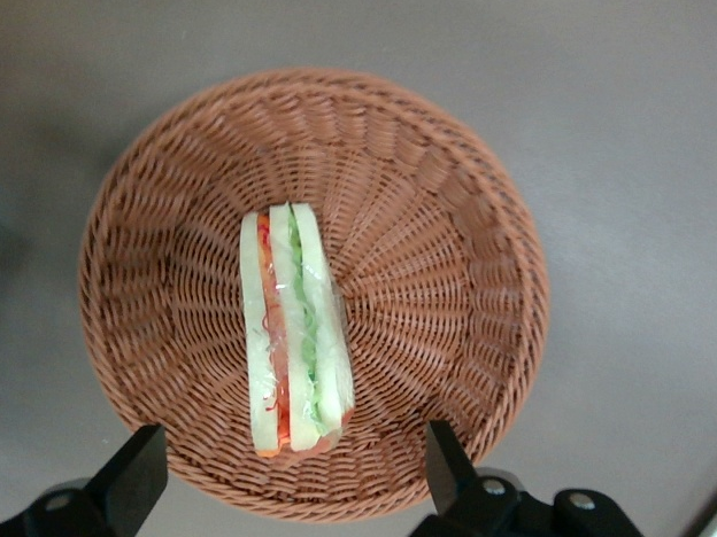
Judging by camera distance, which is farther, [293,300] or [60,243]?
[60,243]

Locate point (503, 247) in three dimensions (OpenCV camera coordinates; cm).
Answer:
(8.7, -1.3, 26.6)

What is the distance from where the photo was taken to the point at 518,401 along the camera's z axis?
27.4cm

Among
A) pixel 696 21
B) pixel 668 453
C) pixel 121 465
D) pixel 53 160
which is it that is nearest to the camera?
pixel 121 465

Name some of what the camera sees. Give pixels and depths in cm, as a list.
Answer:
- round reddish-brown woven wicker basket (450, 283): 30.7 cm

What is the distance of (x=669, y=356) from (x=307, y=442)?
28.1cm

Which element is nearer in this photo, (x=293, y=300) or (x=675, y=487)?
(x=293, y=300)

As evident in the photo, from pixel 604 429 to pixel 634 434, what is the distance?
2.4 cm

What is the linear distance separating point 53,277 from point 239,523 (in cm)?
24.9

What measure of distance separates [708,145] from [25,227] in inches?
19.14

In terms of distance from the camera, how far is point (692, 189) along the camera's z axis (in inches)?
12.05

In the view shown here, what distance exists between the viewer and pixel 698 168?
30.3 centimetres

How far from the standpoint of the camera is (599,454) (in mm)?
347

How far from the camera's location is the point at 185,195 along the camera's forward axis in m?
0.301

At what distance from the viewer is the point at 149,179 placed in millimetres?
274

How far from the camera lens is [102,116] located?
1.022ft

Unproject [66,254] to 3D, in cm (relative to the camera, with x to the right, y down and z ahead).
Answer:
(-21.8, -1.1, 33.2)

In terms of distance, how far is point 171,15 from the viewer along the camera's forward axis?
29.8 cm
